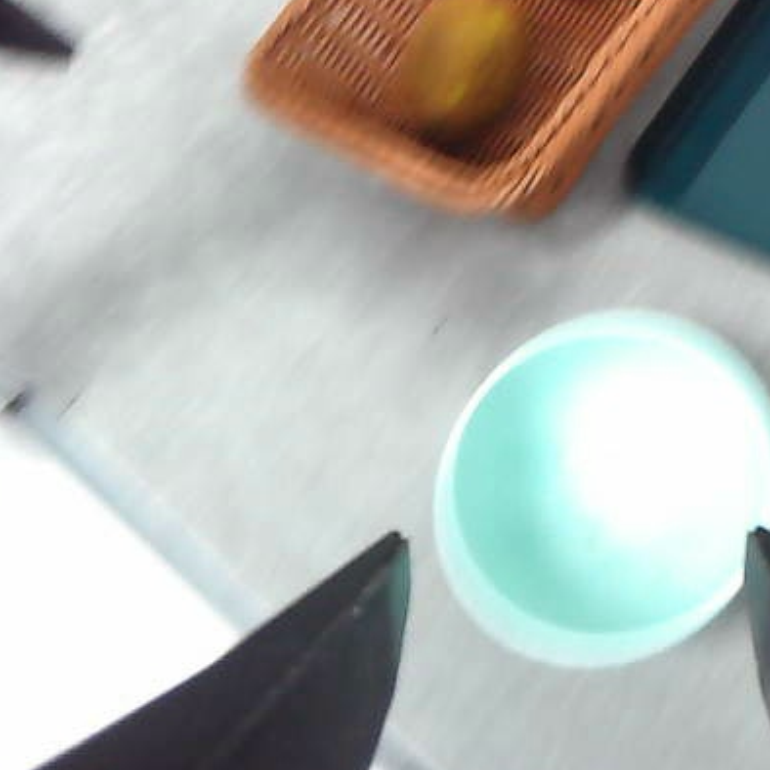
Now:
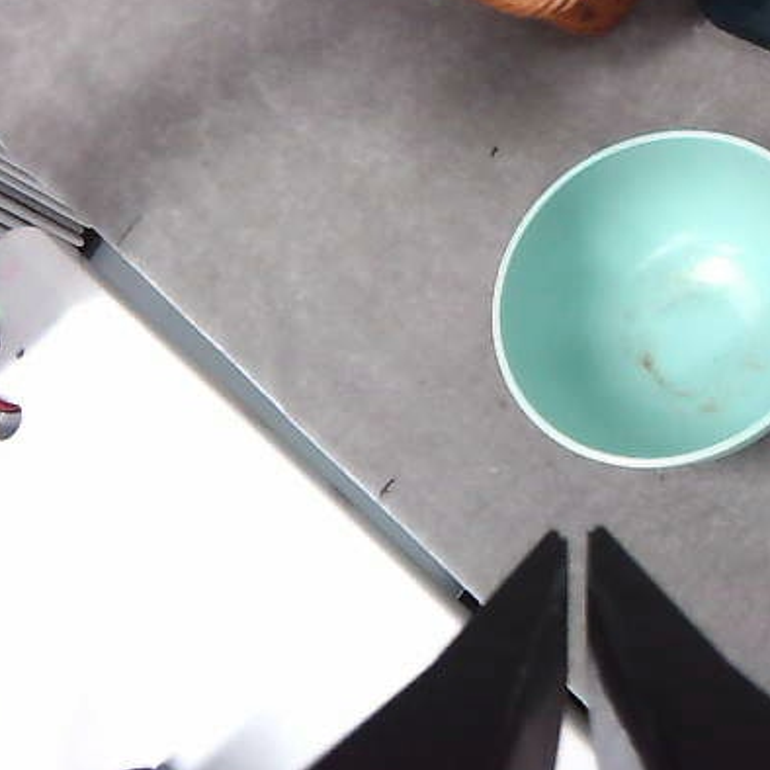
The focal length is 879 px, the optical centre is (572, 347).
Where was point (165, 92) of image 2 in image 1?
[109, 269]
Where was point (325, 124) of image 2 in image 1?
[271, 301]
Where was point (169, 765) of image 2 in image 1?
out of view
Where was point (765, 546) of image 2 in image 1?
[717, 733]
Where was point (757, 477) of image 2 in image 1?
[705, 659]
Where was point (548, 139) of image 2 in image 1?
[490, 316]
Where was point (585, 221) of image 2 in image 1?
[527, 403]
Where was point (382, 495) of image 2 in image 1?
hidden
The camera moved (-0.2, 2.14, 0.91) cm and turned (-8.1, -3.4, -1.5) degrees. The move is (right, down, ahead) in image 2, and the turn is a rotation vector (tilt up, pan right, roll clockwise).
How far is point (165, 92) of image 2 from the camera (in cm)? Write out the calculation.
Match in image 1: (109, 269)
Lens distortion: small
Without the rotation = (109, 269) rotated by (8.1, 3.4, 1.5) degrees = (168, 134)
Disparity in y = 134 - 92 = 42 px
Pixels from centre = 134 - 347 = -213 px
Depth = (focal length * move down - pixels from centre * move ahead) / disparity = (879 * 2.14 - (-213) * 0.91) / 42 = (1881.06 - (-193.83)) / 42 = 2074.89 / 42 = 49.4 cm
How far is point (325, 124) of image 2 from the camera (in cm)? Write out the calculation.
Match in image 1: (271, 301)
Lens distortion: small
Without the rotation = (271, 301) rotated by (8.1, 3.4, 1.5) degrees = (326, 169)
Disparity in y = 169 - 124 = 45 px
Pixels from centre = 169 - 347 = -178 px
Depth = (focal length * move down - pixels from centre * move ahead) / disparity = (879 * 2.14 - (-178) * 0.91) / 45 = (1881.06 - (-161.98)) / 45 = 2043.04 / 45 = 45.4 cm
